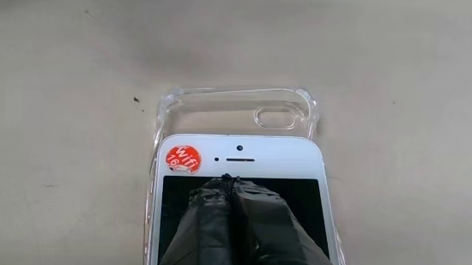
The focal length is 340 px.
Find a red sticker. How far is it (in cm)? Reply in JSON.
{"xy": [183, 159], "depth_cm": 11.3}
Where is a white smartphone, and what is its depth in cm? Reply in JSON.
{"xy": [284, 164], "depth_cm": 11.5}
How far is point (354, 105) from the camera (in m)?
0.134
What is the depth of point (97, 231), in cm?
11.3
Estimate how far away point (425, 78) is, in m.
0.140
